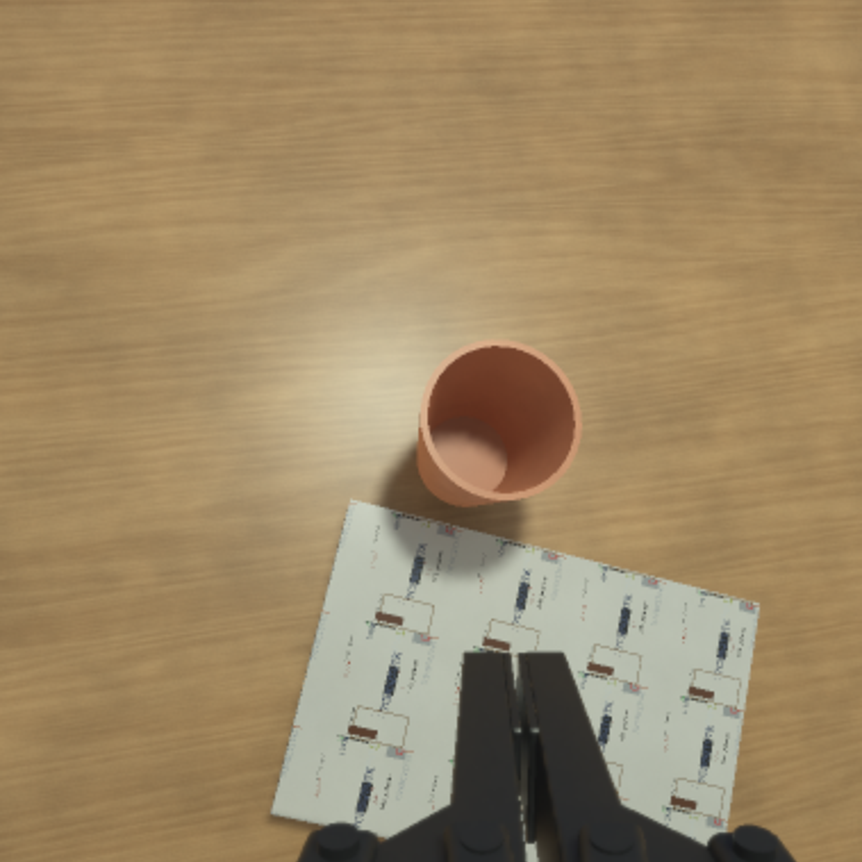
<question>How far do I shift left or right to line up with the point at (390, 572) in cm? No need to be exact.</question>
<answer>left 4</answer>
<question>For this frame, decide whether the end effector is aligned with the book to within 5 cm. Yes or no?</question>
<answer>no</answer>
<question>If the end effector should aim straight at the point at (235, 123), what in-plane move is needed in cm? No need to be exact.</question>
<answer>left 12, up 13</answer>
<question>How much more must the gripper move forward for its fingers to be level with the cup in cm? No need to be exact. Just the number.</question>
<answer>32</answer>
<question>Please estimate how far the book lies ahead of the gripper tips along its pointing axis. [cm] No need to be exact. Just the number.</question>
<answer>28</answer>
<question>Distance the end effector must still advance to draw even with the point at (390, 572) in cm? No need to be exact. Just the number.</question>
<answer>27</answer>
